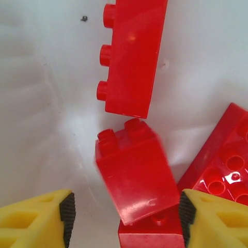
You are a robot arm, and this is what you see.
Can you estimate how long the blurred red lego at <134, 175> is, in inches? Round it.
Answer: 2
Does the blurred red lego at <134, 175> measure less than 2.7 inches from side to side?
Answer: yep
